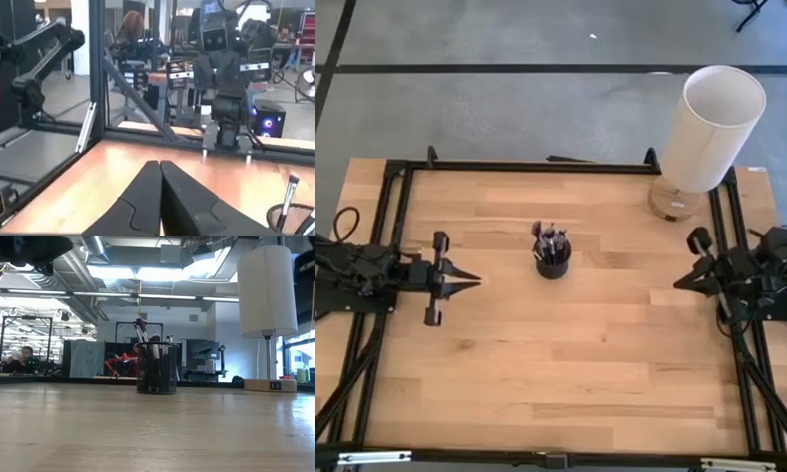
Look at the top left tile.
> Distance from camera: which is greater, the point at <0, 214> or the point at <177, 73>? Reply in plain English.
The more distant is the point at <177, 73>.
> What distance separates the point at <245, 186> from the camera? Reply in plain English.
It's about 64.2 cm away.
> Could you estimate how far the point at <273, 226> is from the camera? Reply in plain English.
Roughly 35.8 cm from the viewpoint.
